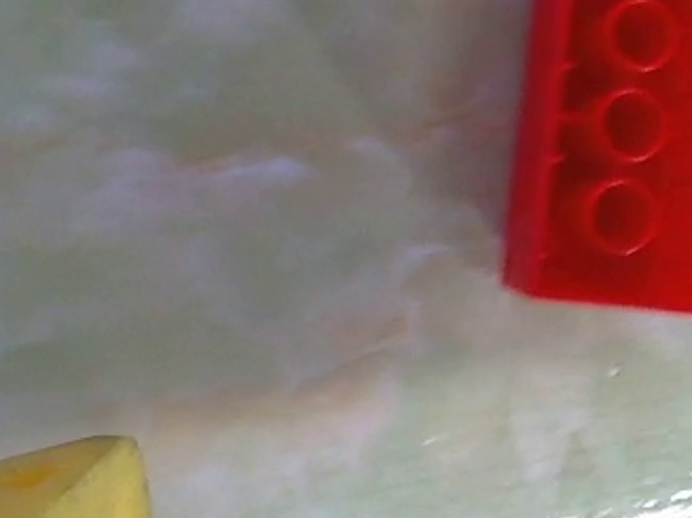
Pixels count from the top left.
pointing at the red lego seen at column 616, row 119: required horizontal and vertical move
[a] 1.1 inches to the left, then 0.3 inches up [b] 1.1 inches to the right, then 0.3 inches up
b
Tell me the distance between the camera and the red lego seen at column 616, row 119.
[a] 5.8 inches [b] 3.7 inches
a
